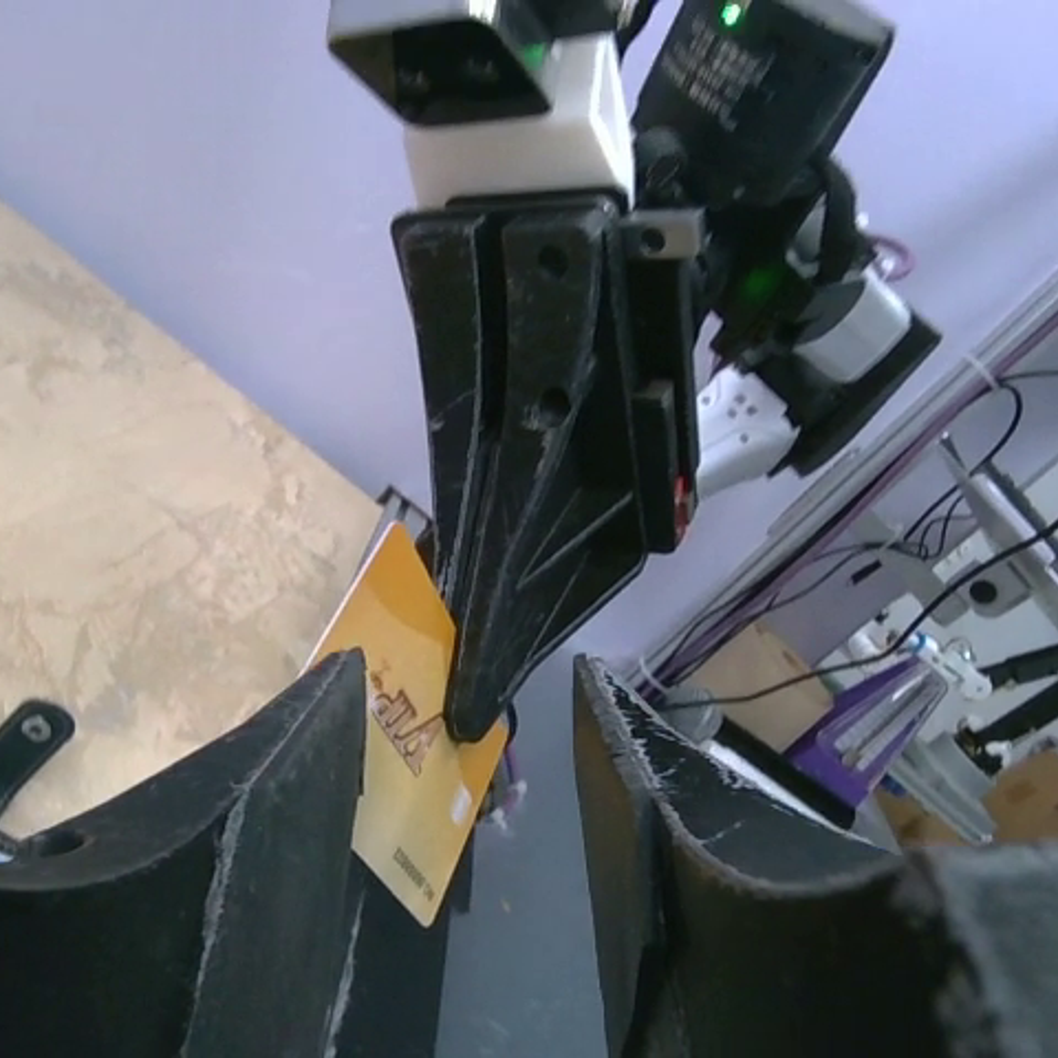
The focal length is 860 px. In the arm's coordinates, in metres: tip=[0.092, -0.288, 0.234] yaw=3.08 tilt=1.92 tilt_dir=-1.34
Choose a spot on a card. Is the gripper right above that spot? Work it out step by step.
Card: pixel (426, 781)
Where the gripper would land: below the picture
Error right in the picture ~ 0.019 m
Error up in the picture ~ 0.027 m
Picture right, in the arm's axes = (cos(yaw), sin(yaw)) = (cos(3.08), sin(3.08)) = (-0.998, 0.062)
Picture up, in the arm's axes = (-sin(yaw), cos(yaw)) = (-0.062, -0.998)
Move = error right * picture right + error up * picture up = 0.019 * (-0.998, 0.062) + 0.027 * (-0.062, -0.998) = (-0.021, -0.026) m
New position = tip + move = (0.092, -0.288) + (-0.021, -0.026) = (0.071, -0.314) m
Length of the move = sqrt((-0.021)**2 + (-0.026)**2) = 0.033 m
Lined up (within 0.02 m)? 0.033 >= 0.02, so no
